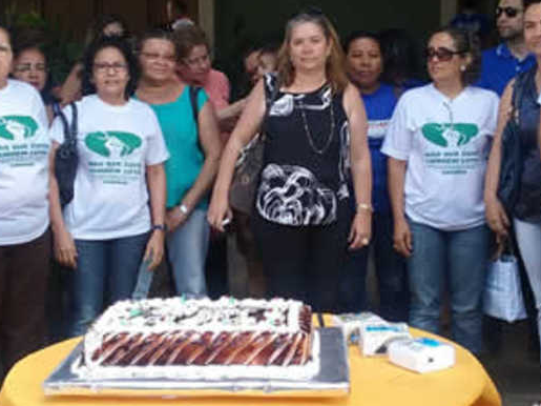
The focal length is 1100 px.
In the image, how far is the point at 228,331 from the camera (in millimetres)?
3038

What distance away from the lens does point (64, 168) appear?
204 inches

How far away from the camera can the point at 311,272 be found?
5.12 metres

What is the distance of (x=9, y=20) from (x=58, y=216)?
414 cm

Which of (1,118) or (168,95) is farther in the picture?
(168,95)

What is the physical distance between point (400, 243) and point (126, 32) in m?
2.02

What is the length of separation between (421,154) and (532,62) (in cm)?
80

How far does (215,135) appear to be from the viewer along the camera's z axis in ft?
18.5

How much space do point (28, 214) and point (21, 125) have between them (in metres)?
0.39

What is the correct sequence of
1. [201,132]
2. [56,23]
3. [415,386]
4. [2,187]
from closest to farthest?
[415,386]
[2,187]
[201,132]
[56,23]

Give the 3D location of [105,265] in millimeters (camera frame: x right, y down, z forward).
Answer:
(-796, 302, 5313)

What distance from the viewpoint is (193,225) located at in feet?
18.4

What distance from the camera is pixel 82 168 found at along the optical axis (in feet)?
17.1

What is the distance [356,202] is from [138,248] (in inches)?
42.5

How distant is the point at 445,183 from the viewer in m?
5.24

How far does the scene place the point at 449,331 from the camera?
20.8ft

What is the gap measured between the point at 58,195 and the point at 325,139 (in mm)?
1286

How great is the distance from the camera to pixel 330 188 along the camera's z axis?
16.4ft

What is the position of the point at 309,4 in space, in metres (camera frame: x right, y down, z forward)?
(0.42, -2.12, 11.77)

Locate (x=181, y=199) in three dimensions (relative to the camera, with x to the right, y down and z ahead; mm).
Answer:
(-452, -18, 5576)

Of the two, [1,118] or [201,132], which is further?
[201,132]

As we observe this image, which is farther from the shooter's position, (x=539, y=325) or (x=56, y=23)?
(x=56, y=23)

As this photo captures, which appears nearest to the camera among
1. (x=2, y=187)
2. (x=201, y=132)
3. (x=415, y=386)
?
(x=415, y=386)
